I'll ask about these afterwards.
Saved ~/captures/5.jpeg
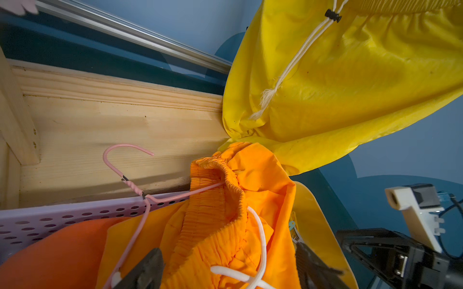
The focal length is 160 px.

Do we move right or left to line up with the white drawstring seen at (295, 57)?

right

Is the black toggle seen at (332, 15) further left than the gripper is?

no

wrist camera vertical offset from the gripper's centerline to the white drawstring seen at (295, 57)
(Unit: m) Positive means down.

-0.105

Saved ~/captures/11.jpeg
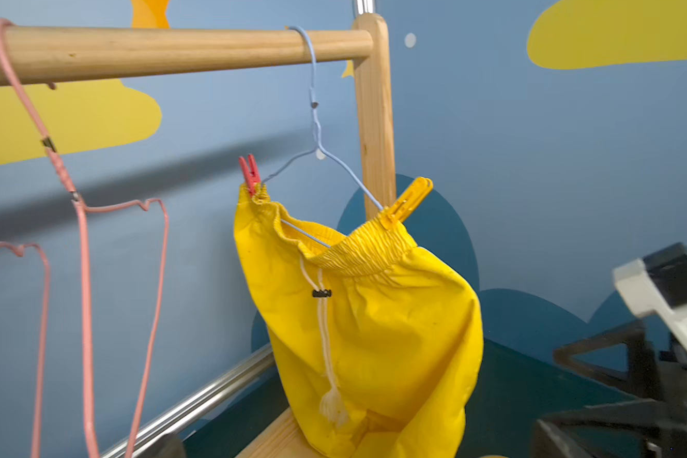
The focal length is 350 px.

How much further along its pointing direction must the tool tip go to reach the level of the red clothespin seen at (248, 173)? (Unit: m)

0.384

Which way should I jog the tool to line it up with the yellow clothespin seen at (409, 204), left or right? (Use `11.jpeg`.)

right

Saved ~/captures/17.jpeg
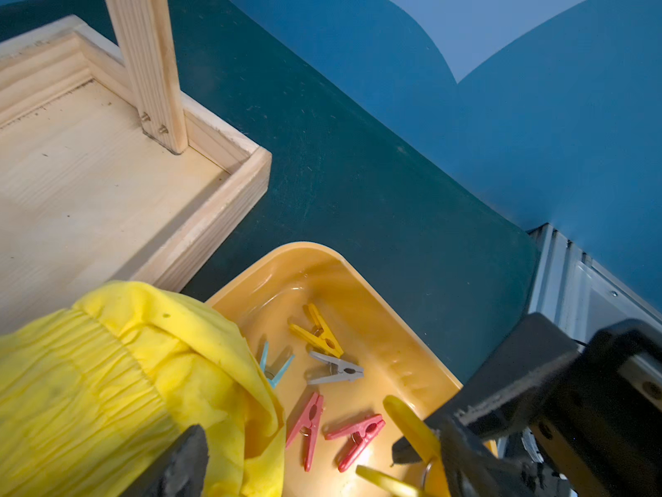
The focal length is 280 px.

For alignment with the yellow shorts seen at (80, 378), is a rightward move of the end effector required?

no

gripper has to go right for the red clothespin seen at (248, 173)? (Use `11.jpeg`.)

no

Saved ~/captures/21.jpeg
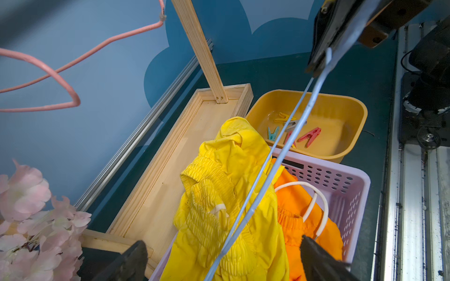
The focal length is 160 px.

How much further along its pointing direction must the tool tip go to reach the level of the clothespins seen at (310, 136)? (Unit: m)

0.305

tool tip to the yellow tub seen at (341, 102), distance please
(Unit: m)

0.408

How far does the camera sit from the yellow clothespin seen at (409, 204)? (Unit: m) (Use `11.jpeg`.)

0.318

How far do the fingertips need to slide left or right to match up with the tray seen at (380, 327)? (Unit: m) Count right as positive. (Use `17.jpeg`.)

0.055

